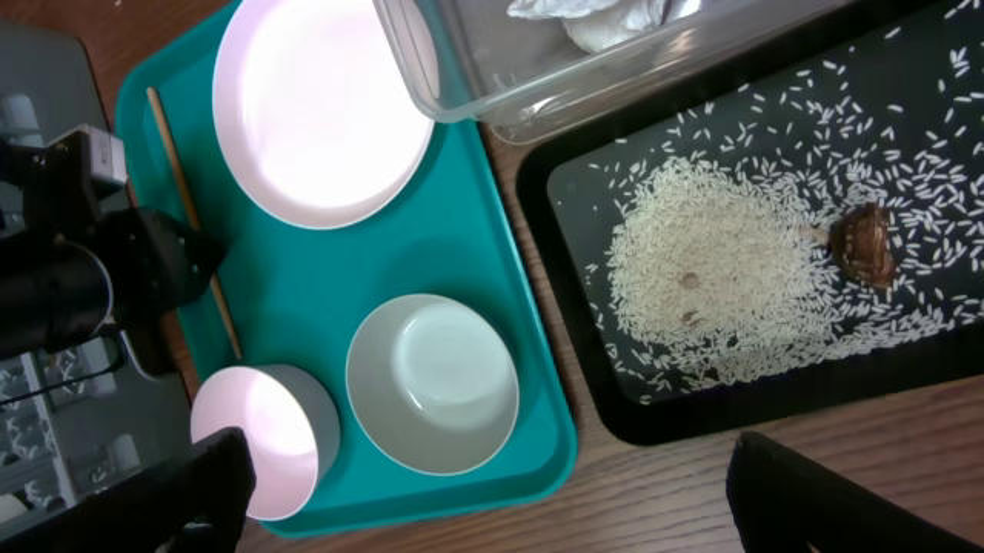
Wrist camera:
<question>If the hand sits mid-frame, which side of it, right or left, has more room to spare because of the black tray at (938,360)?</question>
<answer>left</answer>
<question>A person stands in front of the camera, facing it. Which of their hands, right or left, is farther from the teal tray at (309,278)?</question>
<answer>left</answer>
